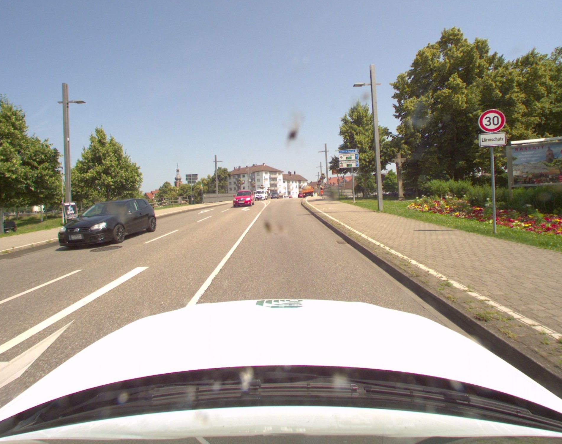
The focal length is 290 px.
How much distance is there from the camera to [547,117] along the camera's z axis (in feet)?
83.9

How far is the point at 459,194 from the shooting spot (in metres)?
19.6

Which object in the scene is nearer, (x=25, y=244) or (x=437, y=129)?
(x=25, y=244)

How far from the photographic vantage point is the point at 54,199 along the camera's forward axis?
56.0 ft

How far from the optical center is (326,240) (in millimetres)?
8761

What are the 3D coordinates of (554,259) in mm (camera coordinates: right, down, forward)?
(4643, 602, 5101)

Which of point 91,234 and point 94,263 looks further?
point 91,234

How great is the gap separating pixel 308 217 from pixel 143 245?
8.71 m

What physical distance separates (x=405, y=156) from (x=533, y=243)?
68.1 ft

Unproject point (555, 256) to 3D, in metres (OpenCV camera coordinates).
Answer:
(4.82, 0.58, 5.27)

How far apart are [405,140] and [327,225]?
19.3 metres

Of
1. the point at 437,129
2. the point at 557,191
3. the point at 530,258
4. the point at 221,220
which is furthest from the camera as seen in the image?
the point at 437,129

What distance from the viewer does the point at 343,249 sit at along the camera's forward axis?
7.56 meters

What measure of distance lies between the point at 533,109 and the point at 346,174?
1568 cm

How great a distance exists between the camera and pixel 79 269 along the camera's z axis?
632cm

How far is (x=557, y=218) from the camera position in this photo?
30.1 ft

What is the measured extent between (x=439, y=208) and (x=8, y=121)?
2226cm

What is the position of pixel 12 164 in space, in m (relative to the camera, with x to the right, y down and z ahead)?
(-13.06, -2.76, 13.53)

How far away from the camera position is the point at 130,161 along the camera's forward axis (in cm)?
2373

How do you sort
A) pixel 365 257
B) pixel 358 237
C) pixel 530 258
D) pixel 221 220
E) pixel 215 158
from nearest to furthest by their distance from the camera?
pixel 530 258 < pixel 365 257 < pixel 358 237 < pixel 221 220 < pixel 215 158

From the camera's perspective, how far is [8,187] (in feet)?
47.7

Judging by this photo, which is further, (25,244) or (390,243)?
(25,244)

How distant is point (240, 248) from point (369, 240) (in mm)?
3476
